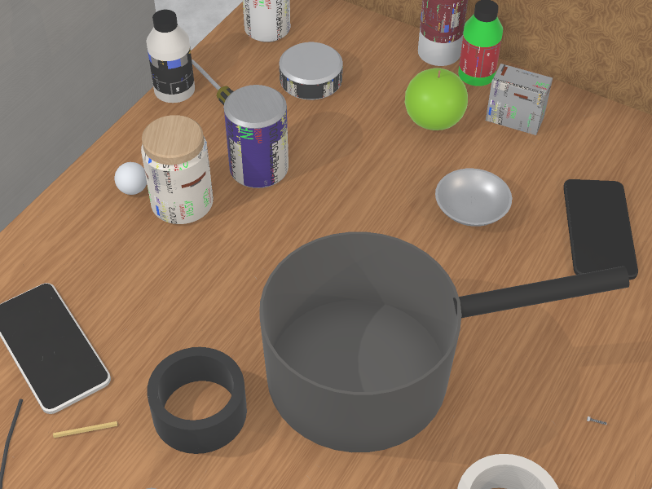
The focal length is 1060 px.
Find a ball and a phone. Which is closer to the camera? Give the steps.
Ball: at (130, 178), depth: about 126.7 cm
Phone: at (50, 349), depth: about 114.0 cm
Compare the depths: 114.0 < 126.7
Answer: phone
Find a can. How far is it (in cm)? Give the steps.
Pixel: (310, 71)
Endpoints: (279, 71), (341, 71)
Apparent span = 341 - 279 = 62 px
Physical span: about 8.2 cm
Distance from the camera = focal length * physical span / apparent span = 1060 * 8.2 / 62 = 140.2 cm
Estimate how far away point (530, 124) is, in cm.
135.6
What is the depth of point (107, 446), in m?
1.07
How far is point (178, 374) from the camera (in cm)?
110.1
